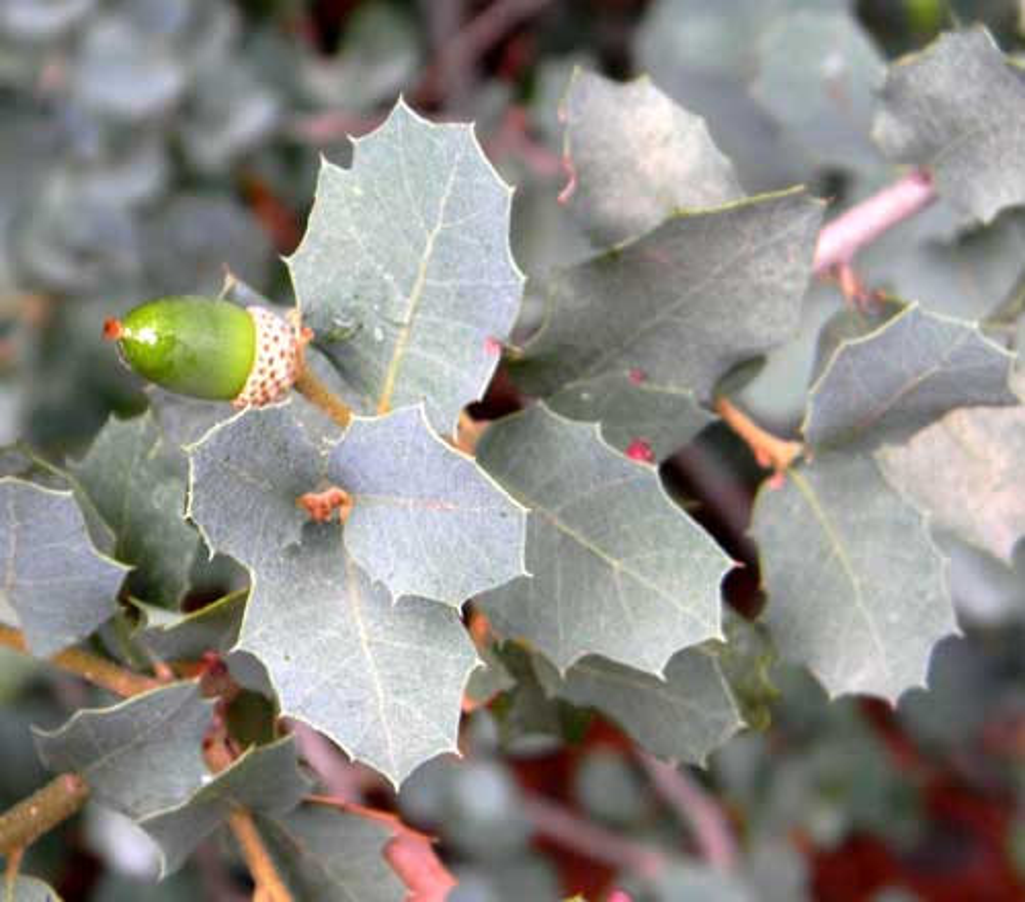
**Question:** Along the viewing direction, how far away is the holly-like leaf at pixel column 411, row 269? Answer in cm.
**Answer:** 19.5 cm

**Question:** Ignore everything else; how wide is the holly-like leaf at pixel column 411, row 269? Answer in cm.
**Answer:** 1.9 cm

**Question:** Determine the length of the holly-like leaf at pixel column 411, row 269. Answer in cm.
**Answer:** 2.8 cm

